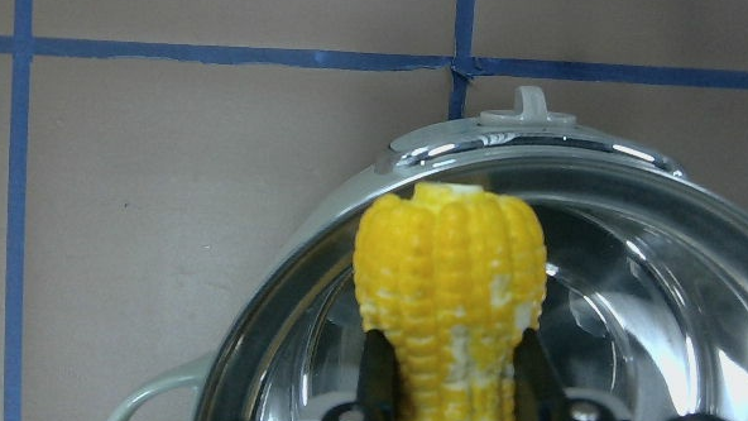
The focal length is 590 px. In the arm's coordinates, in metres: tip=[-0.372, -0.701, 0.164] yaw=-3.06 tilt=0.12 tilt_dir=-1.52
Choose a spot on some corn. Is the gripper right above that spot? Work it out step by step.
Corn: pixel (451, 268)
Going straight down, the gripper lands at: (449, 365)
Error right in the picture ≈ 0.000 m
Error up in the picture ≈ 0.029 m
Picture right, in the arm's axes = (cos(yaw), sin(yaw)) = (cos(-3.06), sin(-3.06)) = (-0.997, -0.082)
Picture up, in the arm's axes = (-sin(yaw), cos(yaw)) = (0.082, -0.997)
Move = error right × picture right + error up × picture up = 0.000 × (-0.997, -0.082) + 0.029 × (0.082, -0.997) = (0.002, -0.029) m
Goal = tip + move = (-0.372, -0.701) + (0.002, -0.029) = (-0.370, -0.730) m
Distance to move = √(0.002² + (-0.029)²) = 0.029 m
Lined up (within 0.02 m)? 0.029 ≥ 0.02, so no
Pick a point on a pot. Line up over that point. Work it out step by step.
Pot: pixel (527, 147)
Going straight down, the gripper lands at: (449, 365)
Error right in the picture ≈ 0.030 m
Error up in the picture ≈ 0.060 m
Picture right, in the arm's axes = (cos(yaw), sin(yaw)) = (cos(-3.06), sin(-3.06)) = (-0.997, -0.082)
Picture up, in the arm's axes = (-sin(yaw), cos(yaw)) = (0.082, -0.997)
Move = error right × picture right + error up × picture up = 0.030 × (-0.997, -0.082) + 0.060 × (0.082, -0.997) = (-0.025, -0.062) m
Goal = tip + move = (-0.372, -0.701) + (-0.025, -0.062) = (-0.397, -0.763) m
Distance to move = √((-0.025)² + (-0.062)²) = 0.067 m
Lined up before the move (within 0.02 m)? 0.067 ≥ 0.02, so no
